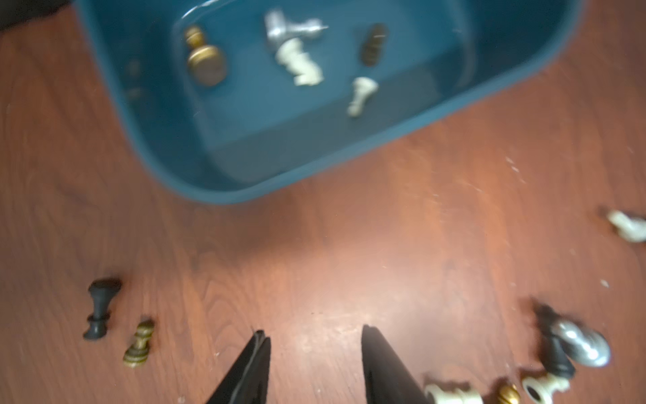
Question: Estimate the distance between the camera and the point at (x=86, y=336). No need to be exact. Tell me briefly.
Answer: The camera is 7 inches from the point at (x=86, y=336).

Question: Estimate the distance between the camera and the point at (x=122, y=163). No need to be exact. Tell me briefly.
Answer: The camera is 7 inches from the point at (x=122, y=163).

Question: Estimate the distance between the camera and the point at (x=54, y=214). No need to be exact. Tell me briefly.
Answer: The camera is 7 inches from the point at (x=54, y=214).

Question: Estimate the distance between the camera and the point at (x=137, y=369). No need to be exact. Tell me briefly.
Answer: The camera is 7 inches from the point at (x=137, y=369).

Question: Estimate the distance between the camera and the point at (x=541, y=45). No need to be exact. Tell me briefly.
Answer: The camera is 5 inches from the point at (x=541, y=45).

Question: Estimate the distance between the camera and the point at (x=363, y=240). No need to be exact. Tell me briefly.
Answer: The camera is 7 inches from the point at (x=363, y=240).

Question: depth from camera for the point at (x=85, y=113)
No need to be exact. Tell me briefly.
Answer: About 7 inches.

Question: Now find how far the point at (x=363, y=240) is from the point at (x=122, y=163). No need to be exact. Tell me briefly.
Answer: That's roughly 8 inches.

